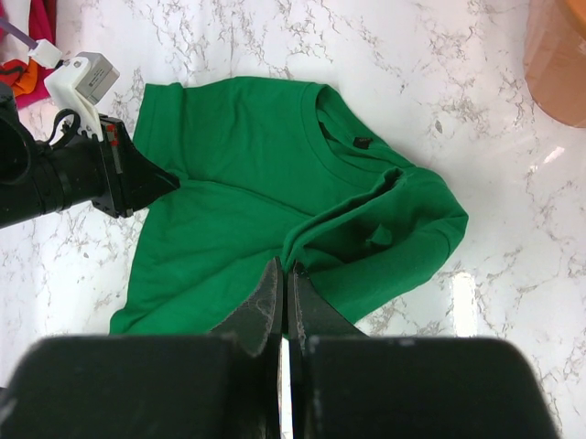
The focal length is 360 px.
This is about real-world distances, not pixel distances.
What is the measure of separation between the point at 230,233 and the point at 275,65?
206 mm

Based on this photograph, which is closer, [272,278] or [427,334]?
[272,278]

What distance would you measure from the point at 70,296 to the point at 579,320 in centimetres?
61.6

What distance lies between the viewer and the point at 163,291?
450 millimetres

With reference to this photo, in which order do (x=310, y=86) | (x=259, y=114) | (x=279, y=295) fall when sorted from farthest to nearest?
(x=259, y=114) > (x=310, y=86) > (x=279, y=295)

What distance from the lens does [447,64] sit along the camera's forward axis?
0.352 meters

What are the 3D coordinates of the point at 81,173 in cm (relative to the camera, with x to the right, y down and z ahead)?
(-19.5, -4.4, 32.9)

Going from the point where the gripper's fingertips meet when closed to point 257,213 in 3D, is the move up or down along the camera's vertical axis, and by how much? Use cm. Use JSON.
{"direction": "up", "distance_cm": 2.9}

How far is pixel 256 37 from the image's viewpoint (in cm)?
43.2

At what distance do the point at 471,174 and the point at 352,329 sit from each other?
12.25 inches

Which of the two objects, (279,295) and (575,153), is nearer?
(279,295)

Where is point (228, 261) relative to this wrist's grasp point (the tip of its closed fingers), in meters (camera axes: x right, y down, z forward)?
(-0.072, 0.027, 0.274)

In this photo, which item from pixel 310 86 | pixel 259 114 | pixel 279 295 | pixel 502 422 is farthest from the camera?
pixel 259 114

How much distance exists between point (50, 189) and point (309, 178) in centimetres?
24.6

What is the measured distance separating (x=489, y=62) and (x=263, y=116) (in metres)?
0.238

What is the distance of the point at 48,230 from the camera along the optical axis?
549mm

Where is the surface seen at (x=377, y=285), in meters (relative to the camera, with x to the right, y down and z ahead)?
(0.043, 0.033, 0.178)

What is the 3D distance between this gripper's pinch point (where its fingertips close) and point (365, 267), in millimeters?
49

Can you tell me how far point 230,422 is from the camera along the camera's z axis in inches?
1.50

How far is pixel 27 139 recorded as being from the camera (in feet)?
0.927

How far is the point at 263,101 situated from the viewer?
42.0cm

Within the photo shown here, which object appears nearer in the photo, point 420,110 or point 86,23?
point 420,110

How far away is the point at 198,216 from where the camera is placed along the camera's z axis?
0.442m

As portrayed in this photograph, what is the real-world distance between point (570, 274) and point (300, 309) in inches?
12.68

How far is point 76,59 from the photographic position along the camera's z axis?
0.308 metres

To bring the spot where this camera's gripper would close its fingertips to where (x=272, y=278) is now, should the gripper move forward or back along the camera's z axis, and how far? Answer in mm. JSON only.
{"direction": "back", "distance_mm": 28}

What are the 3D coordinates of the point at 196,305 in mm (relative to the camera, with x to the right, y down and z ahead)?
(-112, 101, 421)
